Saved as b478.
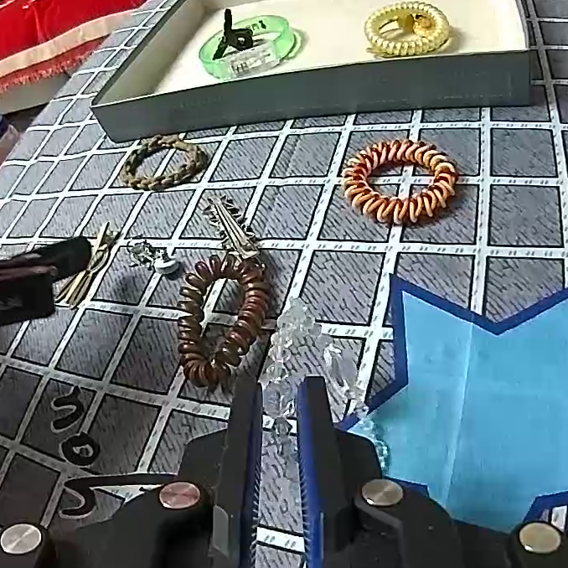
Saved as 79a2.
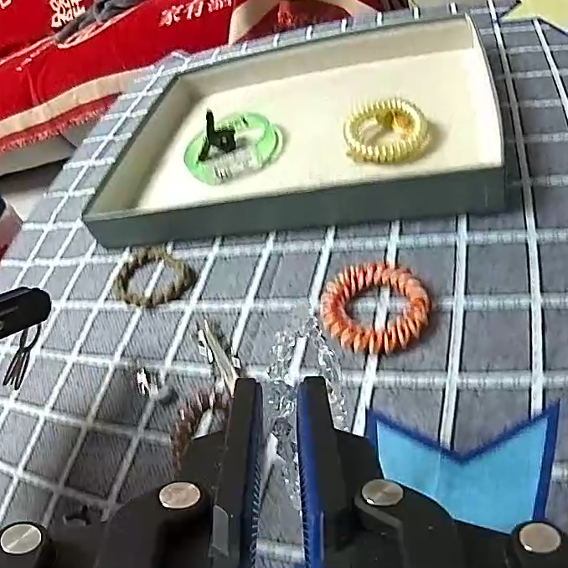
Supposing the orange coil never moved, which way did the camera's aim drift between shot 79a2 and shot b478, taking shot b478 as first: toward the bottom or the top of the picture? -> the top
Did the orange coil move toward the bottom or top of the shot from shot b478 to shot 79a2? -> bottom
